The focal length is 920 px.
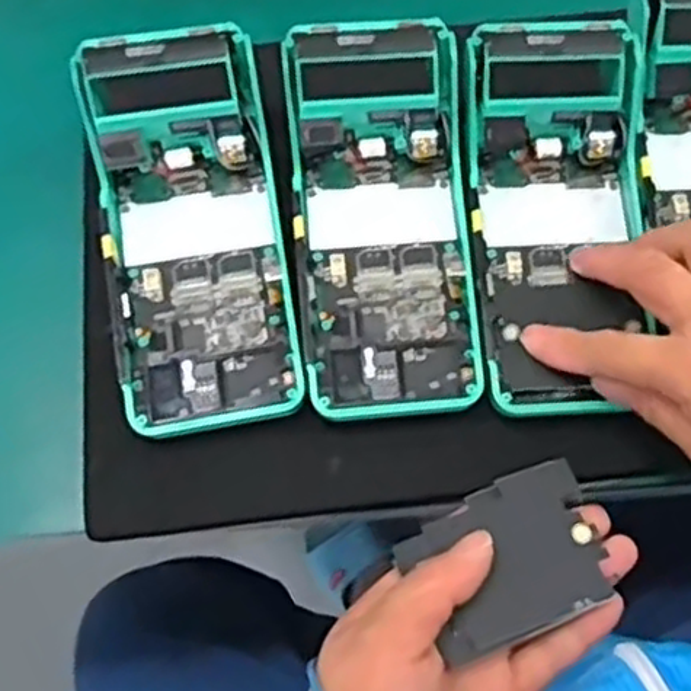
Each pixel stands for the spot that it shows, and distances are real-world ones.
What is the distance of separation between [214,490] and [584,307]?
0.571ft

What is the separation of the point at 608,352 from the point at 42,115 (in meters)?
0.32

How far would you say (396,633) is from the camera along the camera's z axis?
305 mm

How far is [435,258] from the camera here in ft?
1.37

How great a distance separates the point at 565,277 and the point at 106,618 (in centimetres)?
42.9

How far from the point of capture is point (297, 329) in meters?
0.40

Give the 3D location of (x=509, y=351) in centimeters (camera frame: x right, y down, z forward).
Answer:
(7.1, 0.3, 38.9)

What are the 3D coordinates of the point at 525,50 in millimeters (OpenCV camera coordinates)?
(79, -128, 395)

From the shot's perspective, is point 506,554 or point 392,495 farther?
point 392,495

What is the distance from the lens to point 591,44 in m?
0.40

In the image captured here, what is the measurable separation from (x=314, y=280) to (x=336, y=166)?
6.1cm

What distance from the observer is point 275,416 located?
389mm

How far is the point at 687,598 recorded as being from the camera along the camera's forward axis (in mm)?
568

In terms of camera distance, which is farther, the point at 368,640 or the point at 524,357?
the point at 524,357

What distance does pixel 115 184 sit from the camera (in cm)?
43.5

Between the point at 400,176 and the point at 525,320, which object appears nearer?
the point at 525,320

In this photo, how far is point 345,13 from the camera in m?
0.49

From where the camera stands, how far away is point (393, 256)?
0.42m

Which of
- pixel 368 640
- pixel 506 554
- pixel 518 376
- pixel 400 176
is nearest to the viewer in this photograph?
pixel 368 640

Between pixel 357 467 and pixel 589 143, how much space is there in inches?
7.12

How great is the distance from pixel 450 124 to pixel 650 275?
0.12m

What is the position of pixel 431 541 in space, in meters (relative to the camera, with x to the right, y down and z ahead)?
(0.033, 0.074, 0.348)

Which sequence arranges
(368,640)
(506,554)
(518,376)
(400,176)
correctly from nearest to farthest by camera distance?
(368,640)
(506,554)
(518,376)
(400,176)
